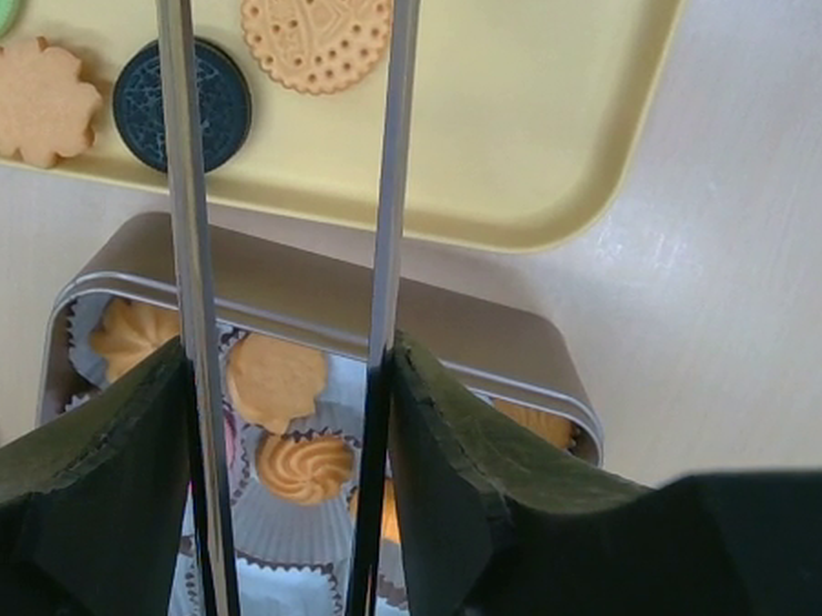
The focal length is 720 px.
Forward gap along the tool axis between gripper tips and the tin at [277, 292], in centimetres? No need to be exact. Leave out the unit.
6

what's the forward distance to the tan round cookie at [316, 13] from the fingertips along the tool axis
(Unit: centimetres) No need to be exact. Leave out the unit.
12

